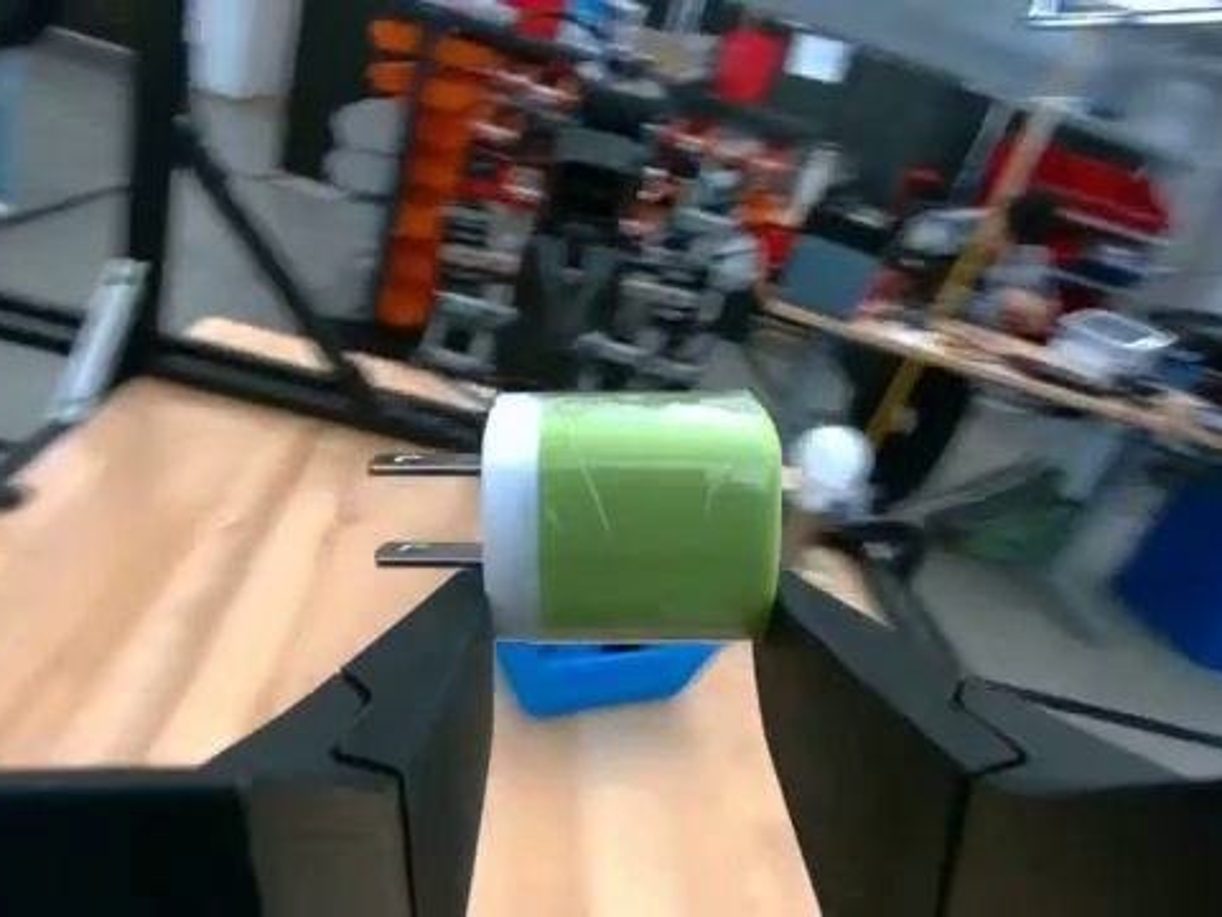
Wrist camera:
How far is the blue basket seen at (568, 676) from where the picture was taken? [centimetres] Leave out the unit. 50.4
How far is the roll seen at (630, 480) from where the picture was taken? [centimetres] Leave out the unit. 9.4
Do you know how wide the roll seen at (630, 480) is? [centimetres] Leave out the unit. 3.4
